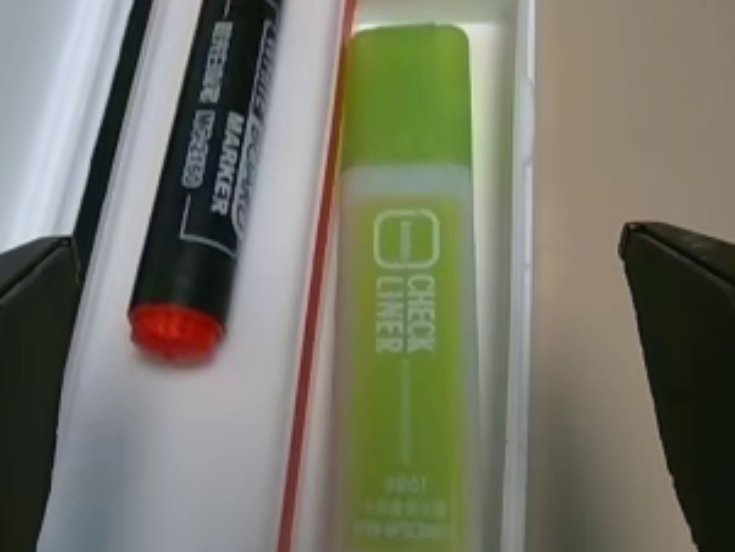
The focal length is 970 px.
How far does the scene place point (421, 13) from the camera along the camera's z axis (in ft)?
0.680

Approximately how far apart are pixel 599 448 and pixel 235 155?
3.28 inches

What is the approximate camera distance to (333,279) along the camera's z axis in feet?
0.586

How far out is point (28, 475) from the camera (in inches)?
4.00

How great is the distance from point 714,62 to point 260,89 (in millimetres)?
93

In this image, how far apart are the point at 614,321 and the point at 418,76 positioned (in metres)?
0.059

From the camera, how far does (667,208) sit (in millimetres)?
188

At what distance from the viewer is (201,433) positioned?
0.166 metres

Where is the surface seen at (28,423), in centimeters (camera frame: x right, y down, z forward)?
(-3.7, 1.6, 10.3)

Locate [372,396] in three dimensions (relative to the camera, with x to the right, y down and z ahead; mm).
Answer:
(0, 20, 161)

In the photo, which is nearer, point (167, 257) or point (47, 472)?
point (47, 472)

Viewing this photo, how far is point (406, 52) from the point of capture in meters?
0.193

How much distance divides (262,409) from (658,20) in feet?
0.388

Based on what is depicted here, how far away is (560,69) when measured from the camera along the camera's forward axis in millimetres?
205

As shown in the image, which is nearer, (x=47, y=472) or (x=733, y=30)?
(x=47, y=472)

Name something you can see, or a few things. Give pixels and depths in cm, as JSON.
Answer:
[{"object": "light-green stick", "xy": [404, 301], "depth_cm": 16.8}]

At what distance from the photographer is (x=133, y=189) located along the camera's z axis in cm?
18.8
